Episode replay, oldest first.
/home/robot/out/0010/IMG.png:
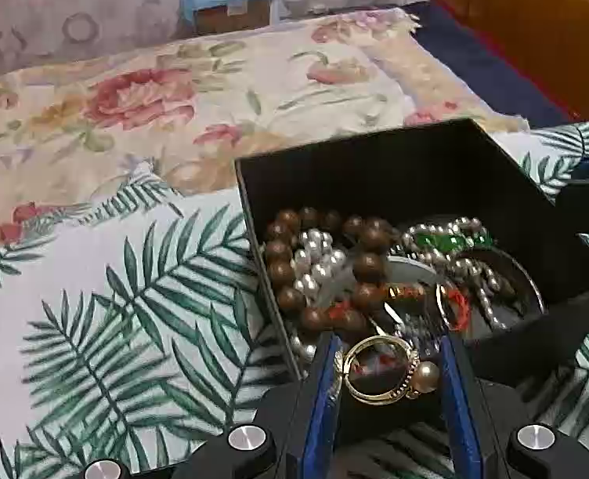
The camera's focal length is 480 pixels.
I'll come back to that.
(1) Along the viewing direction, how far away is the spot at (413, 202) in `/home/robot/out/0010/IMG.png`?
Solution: Approximately 25.8 cm
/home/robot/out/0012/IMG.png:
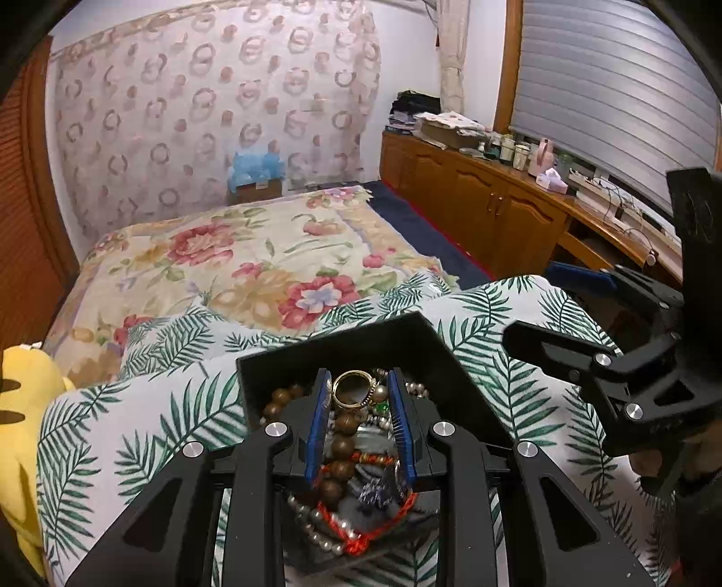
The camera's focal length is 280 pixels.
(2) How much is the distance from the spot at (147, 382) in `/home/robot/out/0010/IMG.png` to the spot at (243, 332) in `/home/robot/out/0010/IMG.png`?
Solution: Approximately 5.2 cm
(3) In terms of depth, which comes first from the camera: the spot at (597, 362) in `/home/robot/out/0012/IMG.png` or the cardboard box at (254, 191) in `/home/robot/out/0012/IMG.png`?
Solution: The spot at (597, 362) in `/home/robot/out/0012/IMG.png`
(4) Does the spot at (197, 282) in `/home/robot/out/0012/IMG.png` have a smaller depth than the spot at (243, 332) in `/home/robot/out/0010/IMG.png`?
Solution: No
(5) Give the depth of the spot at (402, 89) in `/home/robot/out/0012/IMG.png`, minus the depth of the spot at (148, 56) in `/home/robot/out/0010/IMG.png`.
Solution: 44.7 cm
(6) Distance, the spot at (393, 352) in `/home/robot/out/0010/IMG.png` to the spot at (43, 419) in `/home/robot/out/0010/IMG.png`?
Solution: Approximately 16.9 cm
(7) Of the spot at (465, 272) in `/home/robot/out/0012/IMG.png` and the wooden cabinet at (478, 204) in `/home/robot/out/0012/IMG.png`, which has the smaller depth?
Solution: The spot at (465, 272) in `/home/robot/out/0012/IMG.png`
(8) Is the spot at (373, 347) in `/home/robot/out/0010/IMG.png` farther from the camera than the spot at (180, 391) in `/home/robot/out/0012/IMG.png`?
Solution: No
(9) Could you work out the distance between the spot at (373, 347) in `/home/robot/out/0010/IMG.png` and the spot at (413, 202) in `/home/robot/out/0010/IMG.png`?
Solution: Approximately 13.9 cm
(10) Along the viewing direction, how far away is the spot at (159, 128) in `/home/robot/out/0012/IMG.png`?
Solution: Approximately 109.8 cm
